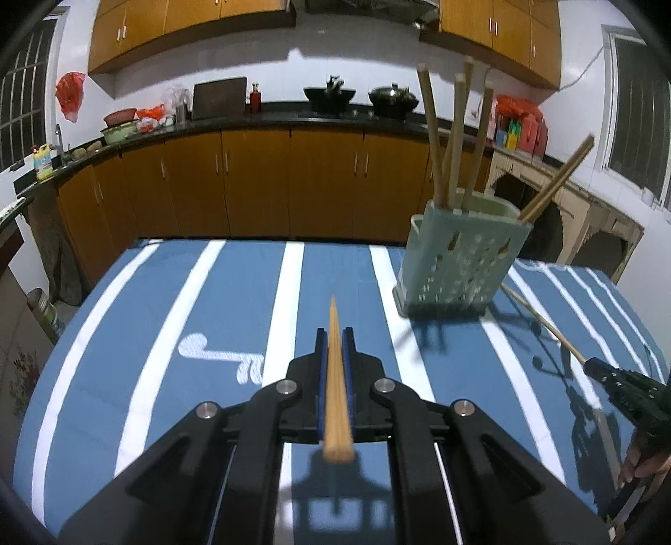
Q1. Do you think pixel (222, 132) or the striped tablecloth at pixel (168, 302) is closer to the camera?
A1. The striped tablecloth at pixel (168, 302) sits closer.

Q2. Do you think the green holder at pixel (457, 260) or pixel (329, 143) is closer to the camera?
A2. The green holder at pixel (457, 260) sits closer.

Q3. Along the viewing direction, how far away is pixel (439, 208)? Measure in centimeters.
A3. Roughly 20.8 cm from the viewpoint.

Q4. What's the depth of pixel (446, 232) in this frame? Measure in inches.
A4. 8.7 in or so.

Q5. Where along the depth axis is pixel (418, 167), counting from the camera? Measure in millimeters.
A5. Pixel (418, 167) sits about 1302 mm away.

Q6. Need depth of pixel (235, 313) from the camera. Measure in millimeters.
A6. Close to 279 mm.

